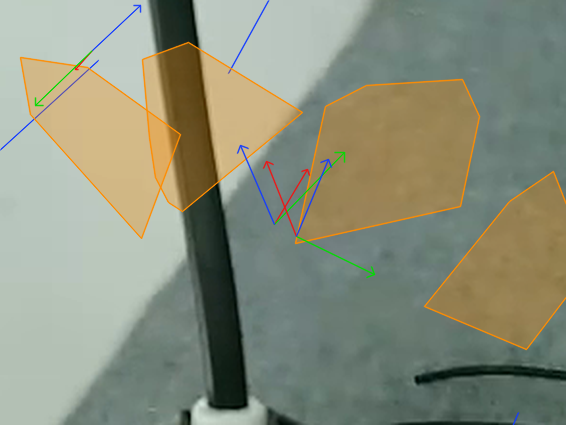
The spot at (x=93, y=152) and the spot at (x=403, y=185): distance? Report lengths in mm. 201 mm
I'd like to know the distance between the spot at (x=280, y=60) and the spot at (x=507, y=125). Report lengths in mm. 181 mm
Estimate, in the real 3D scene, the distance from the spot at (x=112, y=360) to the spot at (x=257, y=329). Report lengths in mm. 102 mm
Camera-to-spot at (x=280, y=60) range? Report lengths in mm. 665 mm
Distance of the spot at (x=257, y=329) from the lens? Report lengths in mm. 539 mm
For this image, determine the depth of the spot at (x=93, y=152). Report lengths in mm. 542 mm
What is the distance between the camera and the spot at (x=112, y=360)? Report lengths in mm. 566 mm
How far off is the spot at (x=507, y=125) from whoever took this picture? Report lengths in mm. 583 mm
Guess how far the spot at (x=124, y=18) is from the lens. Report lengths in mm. 542 mm
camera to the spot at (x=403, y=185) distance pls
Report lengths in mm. 579 mm
